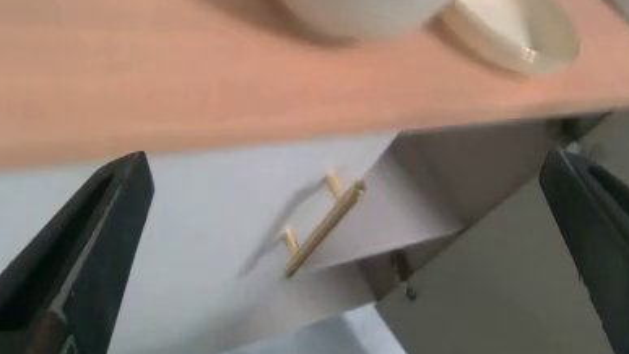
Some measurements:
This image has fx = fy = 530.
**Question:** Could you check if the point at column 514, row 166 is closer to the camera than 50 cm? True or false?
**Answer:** false

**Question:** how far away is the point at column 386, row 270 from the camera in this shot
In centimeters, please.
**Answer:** 104.7

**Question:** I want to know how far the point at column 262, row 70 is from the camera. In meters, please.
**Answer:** 0.305

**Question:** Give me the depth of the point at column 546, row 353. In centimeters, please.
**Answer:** 80.3

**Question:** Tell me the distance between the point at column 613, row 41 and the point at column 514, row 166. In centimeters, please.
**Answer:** 23.6

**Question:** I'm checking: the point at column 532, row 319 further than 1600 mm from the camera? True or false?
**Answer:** false

